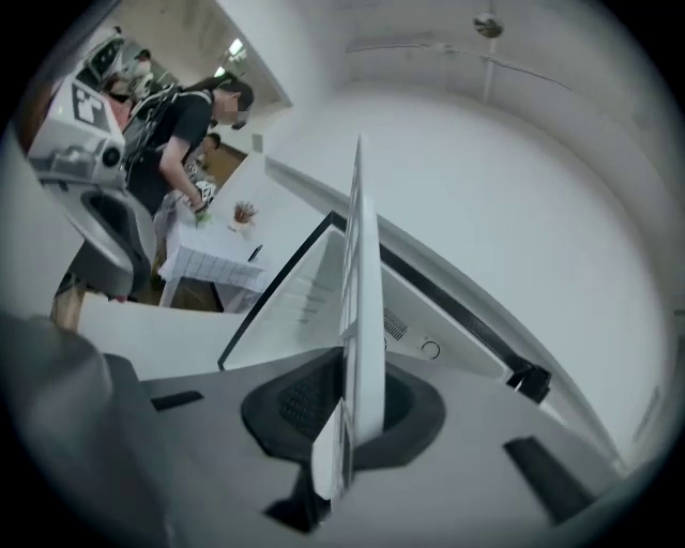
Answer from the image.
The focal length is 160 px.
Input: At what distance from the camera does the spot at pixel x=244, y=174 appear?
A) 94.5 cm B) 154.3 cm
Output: B
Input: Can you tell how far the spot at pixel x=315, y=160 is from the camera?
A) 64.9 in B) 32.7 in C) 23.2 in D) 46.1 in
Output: D
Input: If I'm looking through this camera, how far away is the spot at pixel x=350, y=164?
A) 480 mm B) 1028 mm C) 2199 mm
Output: B
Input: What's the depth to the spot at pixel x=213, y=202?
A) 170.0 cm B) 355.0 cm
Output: A
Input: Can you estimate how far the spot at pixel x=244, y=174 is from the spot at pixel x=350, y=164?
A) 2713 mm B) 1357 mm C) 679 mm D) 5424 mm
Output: B
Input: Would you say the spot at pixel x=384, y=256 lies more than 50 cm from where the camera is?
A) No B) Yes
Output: A
